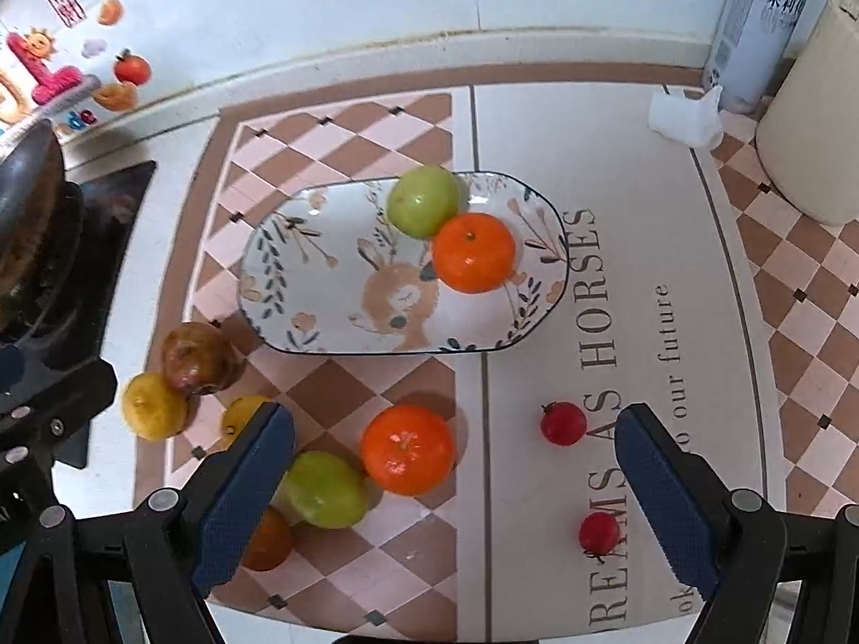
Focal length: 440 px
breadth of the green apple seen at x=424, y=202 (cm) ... 6.2
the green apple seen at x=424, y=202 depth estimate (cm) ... 33.6
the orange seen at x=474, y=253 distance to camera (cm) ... 31.6
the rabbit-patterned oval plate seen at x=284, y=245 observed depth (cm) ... 39.2
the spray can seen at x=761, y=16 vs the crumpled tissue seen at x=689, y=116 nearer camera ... spray can
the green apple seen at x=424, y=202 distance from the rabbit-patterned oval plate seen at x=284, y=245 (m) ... 0.148
